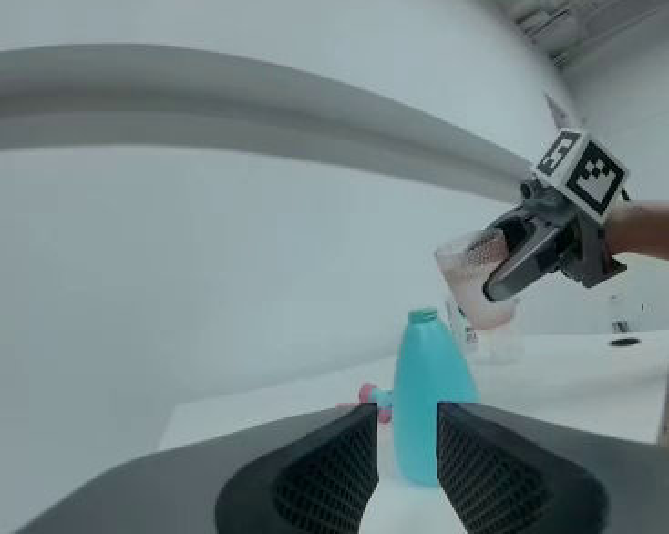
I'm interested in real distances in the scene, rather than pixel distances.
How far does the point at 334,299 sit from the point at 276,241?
205mm

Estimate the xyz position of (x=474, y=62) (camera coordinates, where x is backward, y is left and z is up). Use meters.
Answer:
(-0.981, -0.586, 0.956)

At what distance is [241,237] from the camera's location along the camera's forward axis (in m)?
0.66

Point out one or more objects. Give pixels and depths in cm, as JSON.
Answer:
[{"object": "bottle", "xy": [418, 398], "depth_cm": 18.7}]

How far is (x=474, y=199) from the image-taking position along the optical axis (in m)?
1.01

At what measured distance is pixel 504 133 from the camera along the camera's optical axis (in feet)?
3.12

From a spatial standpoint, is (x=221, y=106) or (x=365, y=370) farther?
(x=221, y=106)

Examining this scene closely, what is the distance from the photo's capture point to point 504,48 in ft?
3.90

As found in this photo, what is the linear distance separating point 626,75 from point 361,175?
105.05 inches

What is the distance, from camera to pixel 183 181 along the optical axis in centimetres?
63.1

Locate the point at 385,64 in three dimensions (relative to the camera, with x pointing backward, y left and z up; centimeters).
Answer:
(-73.6, -12.7, 62.9)

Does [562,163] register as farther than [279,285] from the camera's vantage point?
No

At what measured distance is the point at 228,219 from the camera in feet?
2.15

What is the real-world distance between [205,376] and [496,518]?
62.4 cm

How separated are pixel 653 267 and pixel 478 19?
2.10 meters

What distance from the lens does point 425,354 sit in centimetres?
19.5

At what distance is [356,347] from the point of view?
0.71 m

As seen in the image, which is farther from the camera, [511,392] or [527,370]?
[527,370]
